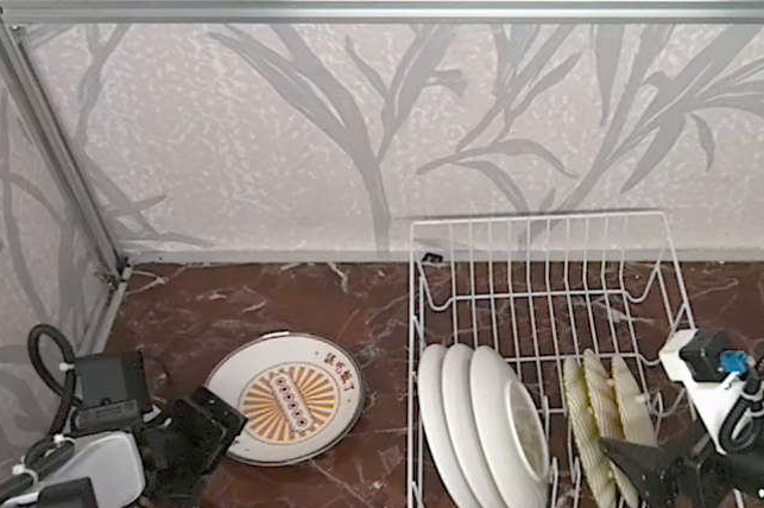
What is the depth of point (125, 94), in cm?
106.9
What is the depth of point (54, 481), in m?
0.567
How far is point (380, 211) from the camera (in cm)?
122.9
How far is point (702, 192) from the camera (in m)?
1.208
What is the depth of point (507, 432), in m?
0.879
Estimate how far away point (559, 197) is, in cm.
121.0
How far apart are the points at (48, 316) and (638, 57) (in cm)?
81.2
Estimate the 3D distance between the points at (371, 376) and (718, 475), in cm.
54.9
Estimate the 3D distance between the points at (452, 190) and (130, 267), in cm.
47.8
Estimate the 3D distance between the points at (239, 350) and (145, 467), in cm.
41.6
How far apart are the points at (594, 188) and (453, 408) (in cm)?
46.0
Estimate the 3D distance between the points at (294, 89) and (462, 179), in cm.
25.0
